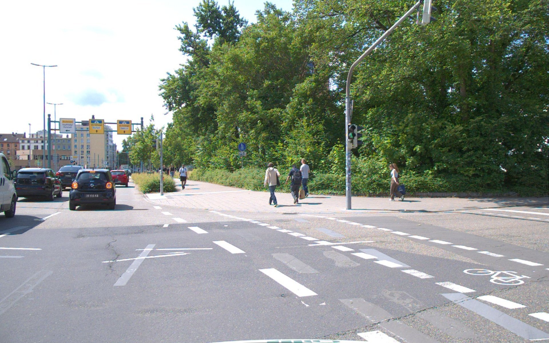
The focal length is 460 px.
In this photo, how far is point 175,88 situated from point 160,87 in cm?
172

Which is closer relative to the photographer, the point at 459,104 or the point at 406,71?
the point at 406,71

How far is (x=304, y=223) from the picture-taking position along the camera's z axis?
41.4 ft

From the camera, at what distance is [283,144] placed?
29055 mm

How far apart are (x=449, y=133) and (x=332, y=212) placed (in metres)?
9.29

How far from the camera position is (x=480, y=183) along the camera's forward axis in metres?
22.6

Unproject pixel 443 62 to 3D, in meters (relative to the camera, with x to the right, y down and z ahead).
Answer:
(8.05, -4.96, 22.59)

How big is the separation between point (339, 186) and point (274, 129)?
8.01 m

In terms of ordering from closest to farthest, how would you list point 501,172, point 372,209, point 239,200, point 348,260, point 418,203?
point 348,260
point 372,209
point 418,203
point 239,200
point 501,172

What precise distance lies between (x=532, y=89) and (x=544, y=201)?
23.4 feet

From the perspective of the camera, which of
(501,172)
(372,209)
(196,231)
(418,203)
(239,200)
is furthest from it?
(501,172)

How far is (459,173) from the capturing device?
2275 centimetres

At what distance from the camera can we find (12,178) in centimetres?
1411

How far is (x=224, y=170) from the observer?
1623 inches

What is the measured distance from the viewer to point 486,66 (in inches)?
908

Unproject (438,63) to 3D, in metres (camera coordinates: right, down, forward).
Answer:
(8.67, -5.46, 25.14)

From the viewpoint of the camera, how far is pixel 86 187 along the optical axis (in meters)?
17.3

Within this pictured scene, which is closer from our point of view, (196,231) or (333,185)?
(196,231)

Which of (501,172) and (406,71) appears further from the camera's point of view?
(501,172)

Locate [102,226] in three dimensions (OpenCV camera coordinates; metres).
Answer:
(-4.76, 1.49, 12.46)

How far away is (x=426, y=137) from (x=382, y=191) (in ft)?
11.4

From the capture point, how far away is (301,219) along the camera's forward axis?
1375 centimetres

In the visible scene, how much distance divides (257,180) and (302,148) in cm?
367
